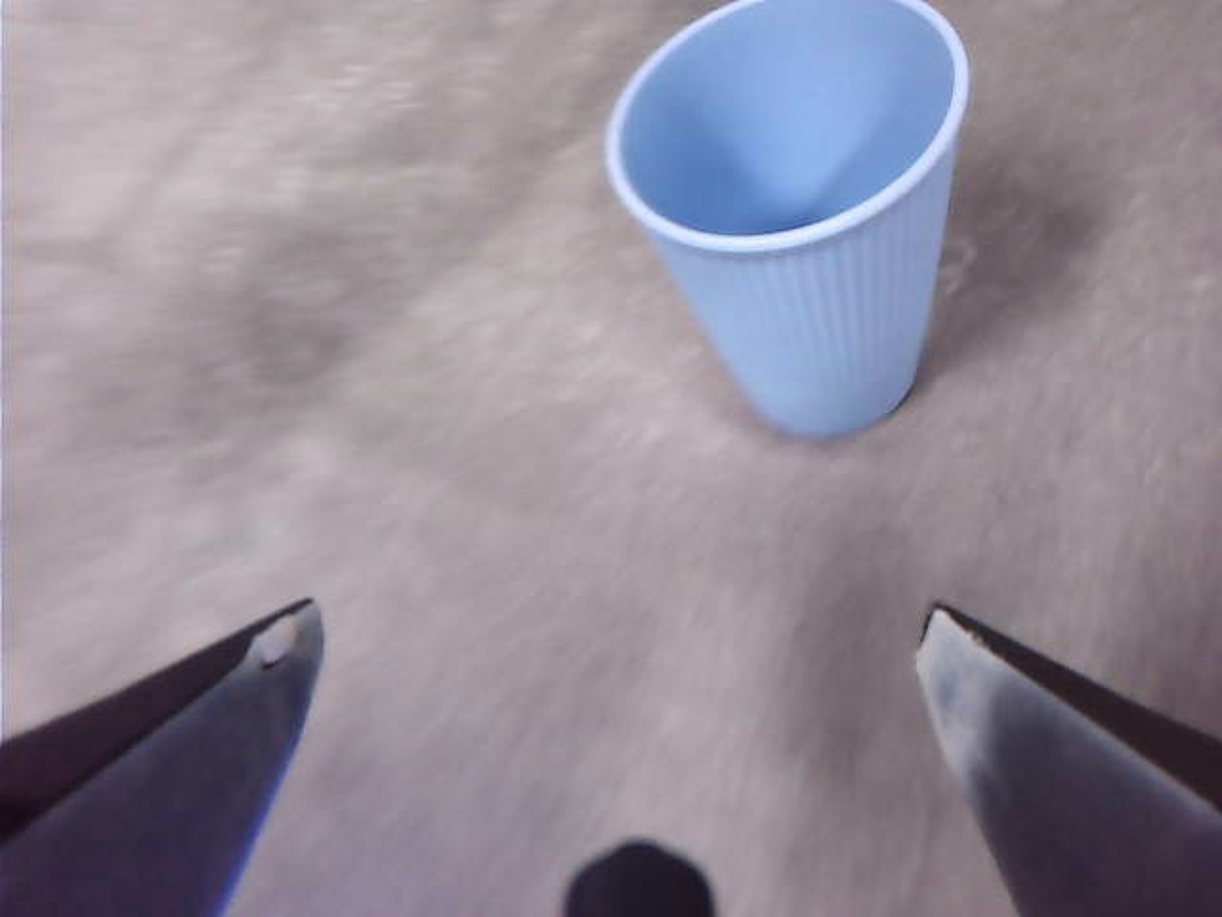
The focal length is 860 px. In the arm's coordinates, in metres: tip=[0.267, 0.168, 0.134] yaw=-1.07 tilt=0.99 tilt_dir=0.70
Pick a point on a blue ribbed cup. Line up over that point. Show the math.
Blue ribbed cup: at (783, 134)
Where the gripper would land: (749, 794)
Gap right in the image ≈ 0.033 m
Gap up in the image ≈ 0.161 m
Image right, in the arm's axes = (cos(yaw), sin(yaw)) = (cos(-1.07), sin(-1.07)) = (0.480, -0.877)
Image up, in the arm's axes = (-sin(yaw), cos(yaw)) = (0.877, 0.480)
Move = gap right × image right + gap up × image up = 0.033 × (0.480, -0.877) + 0.161 × (0.877, 0.480) = (0.157, 0.048) m
Goal = tip + move = (0.267, 0.168) + (0.157, 0.048) = (0.424, 0.216) m
Length of the move = √(0.157² + 0.048²) = 0.164 m
Already lined up (within 0.02 m)? 0.164 ≥ 0.02, so no
